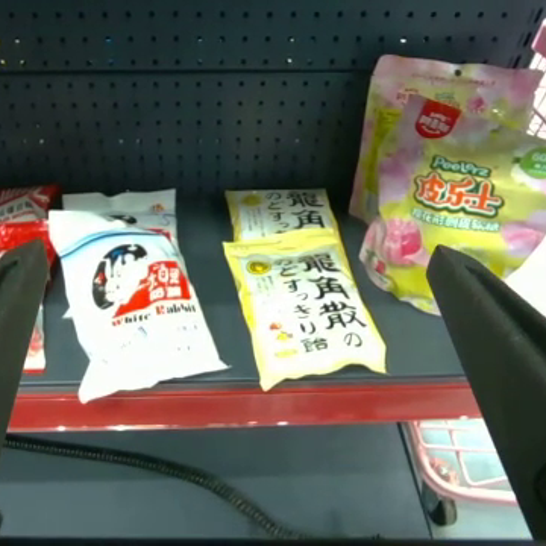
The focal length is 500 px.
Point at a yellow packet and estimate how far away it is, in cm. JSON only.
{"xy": [304, 310], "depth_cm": 48.1}
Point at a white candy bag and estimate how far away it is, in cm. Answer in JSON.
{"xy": [138, 319], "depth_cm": 44.5}
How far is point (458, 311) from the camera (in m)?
0.12
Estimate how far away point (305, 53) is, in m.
0.50
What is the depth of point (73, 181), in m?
0.61
